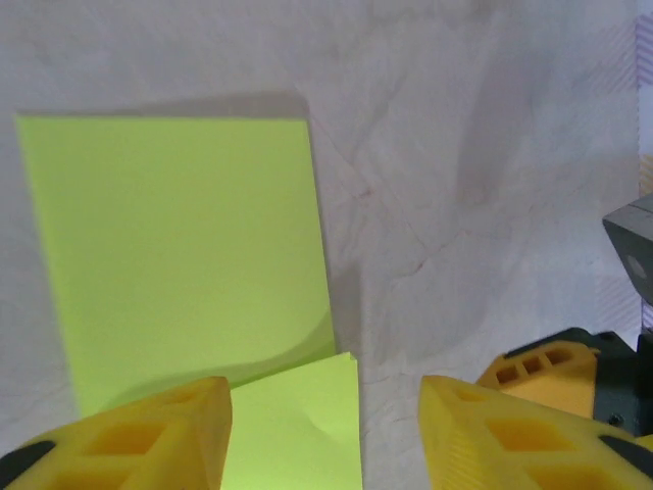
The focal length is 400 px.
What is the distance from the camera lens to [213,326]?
0.140 meters

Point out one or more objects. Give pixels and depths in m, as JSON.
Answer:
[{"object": "paper", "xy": [173, 255], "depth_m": 0.131}]

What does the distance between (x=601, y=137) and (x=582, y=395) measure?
33.4 cm

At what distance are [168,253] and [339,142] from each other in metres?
0.087

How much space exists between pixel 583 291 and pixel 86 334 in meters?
0.413

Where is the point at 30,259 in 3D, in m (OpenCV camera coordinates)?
(-0.078, 0.004, 0.106)

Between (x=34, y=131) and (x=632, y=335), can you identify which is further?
(x=632, y=335)

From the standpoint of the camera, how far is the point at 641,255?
143mm

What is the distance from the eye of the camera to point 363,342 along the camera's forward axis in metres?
0.188

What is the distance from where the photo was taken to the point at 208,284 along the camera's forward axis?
0.455ft

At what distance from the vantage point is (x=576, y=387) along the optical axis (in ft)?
0.555

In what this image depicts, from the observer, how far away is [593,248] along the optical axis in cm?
39.2

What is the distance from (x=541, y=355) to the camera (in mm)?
182

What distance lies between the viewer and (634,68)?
0.468 m

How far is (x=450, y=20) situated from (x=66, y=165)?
0.700 feet

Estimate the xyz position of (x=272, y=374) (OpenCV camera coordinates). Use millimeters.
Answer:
(-19, 50, 157)

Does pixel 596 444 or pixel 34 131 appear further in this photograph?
pixel 34 131

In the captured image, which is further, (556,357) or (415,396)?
(415,396)
